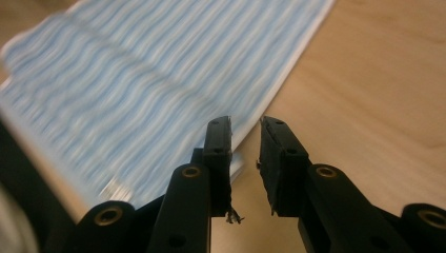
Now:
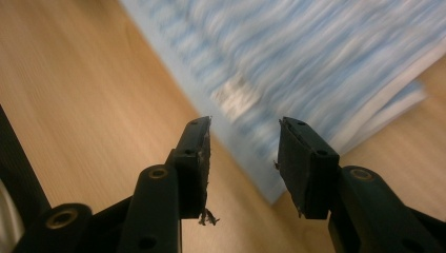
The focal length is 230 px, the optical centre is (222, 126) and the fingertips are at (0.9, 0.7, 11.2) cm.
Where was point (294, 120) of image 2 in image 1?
[273, 119]
